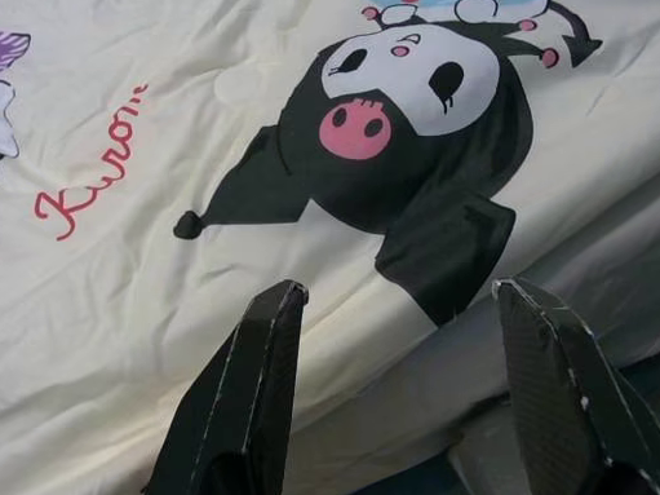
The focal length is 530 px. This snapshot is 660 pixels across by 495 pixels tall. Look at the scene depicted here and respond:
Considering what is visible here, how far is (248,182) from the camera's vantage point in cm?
31.5

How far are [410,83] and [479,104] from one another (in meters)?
0.042

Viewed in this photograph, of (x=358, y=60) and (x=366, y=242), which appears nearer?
(x=366, y=242)

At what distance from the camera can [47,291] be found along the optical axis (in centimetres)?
34.3

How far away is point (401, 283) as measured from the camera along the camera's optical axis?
0.266 m

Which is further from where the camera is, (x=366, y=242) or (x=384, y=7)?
(x=384, y=7)

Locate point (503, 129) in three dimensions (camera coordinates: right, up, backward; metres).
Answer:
(0.093, 0.063, -0.279)

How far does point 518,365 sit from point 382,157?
0.672 feet

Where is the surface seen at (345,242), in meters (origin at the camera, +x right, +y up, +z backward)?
(0.009, 0.003, -0.286)

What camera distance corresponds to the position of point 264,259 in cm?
29.6

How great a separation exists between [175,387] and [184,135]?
6.59 inches

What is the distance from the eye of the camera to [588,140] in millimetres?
271

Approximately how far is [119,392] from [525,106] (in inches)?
10.65

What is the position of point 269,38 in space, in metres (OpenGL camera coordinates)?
(-0.042, 0.148, -0.377)

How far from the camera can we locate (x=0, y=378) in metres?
0.329

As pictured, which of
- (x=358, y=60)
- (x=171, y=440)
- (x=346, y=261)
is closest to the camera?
(x=171, y=440)

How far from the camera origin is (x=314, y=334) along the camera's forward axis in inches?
10.76

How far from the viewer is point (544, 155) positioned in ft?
0.895

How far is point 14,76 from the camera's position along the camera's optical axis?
0.469m

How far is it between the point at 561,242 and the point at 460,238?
0.058 m

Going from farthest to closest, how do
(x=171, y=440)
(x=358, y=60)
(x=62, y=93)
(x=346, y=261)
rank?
(x=62, y=93) → (x=358, y=60) → (x=346, y=261) → (x=171, y=440)

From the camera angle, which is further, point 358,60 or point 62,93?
point 62,93

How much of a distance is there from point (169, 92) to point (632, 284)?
33.3cm
